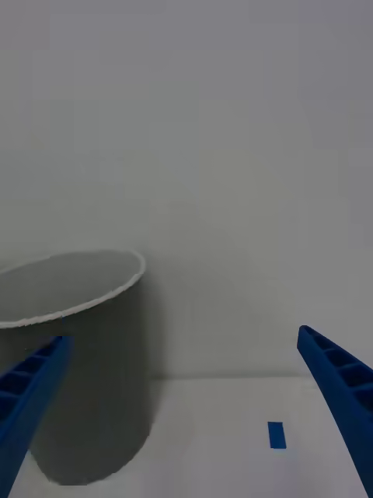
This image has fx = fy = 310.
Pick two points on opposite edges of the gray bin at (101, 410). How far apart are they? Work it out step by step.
Physical span: about 28.3 cm
Edge pixels: (69, 253), (78, 483)
Apparent span = sqrt((78 - 69)^2 + (483 - 253)^2) = 230 px
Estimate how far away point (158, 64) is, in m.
0.36
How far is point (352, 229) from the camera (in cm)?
39.2
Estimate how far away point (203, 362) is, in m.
0.49
